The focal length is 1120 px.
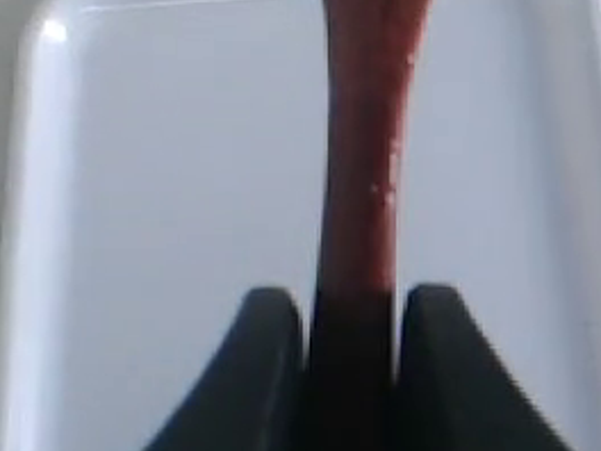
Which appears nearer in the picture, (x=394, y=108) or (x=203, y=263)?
(x=394, y=108)

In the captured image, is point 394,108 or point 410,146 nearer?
point 394,108

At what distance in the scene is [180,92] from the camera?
382mm

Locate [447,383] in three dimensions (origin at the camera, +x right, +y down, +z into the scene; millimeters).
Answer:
(13, 14, 100)

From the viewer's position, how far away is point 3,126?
389 mm

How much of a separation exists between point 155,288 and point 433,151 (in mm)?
99

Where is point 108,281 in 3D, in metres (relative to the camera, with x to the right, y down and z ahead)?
(-0.061, 0.017, 0.366)

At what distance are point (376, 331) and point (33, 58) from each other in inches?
11.91

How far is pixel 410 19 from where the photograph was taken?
0.348ft

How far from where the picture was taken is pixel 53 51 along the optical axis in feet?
1.266

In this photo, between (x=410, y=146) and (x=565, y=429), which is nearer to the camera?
(x=565, y=429)

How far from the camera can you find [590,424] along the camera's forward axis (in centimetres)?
33.3

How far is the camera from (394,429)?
0.113 m

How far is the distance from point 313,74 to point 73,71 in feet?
0.270

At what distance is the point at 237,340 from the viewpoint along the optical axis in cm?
10.8

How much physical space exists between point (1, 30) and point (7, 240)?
3.10 inches

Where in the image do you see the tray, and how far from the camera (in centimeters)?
[153, 165], 37.5 centimeters

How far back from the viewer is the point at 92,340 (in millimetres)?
361
